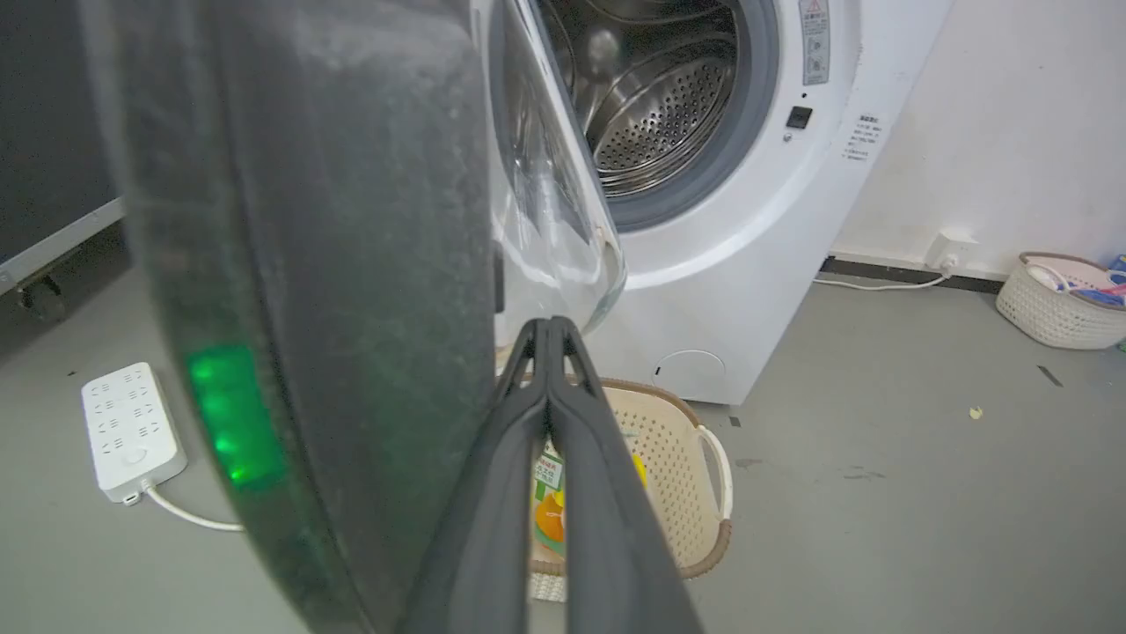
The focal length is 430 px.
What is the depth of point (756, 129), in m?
0.477
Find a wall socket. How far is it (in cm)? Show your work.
Location: (952, 247)
Endpoints: (941, 269), (962, 230)
Span in the image = sqrt((962 - 941)**2 + (269 - 230)**2) = 44 px
Physical span ~ 11.2 cm
Distance = focal length * physical span / span in the image = 430 * 11.2 / 44 = 109.5 cm
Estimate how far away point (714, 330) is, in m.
0.631
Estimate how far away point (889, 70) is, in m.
0.413
